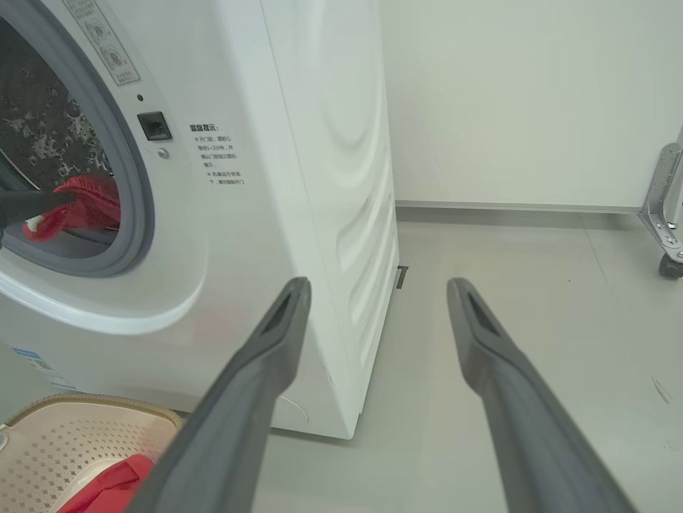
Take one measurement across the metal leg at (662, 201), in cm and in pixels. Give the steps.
Physical size ≈ 24.2 cm
Endpoints: (658, 160), (670, 276)
Apparent size = √((670 - 658)² + (276 - 160)²) = 117 px
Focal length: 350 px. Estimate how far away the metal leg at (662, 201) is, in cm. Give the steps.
Depth = focal length × physical size / apparent size = 350 × 24.2 / 117 = 72.4 cm
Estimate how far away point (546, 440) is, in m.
0.059
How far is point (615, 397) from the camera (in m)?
0.514
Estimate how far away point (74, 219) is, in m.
0.413
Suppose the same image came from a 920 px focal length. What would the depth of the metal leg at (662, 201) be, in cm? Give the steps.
Depth = focal length × physical size / apparent size = 920 × 24.2 / 117 = 190.3 cm
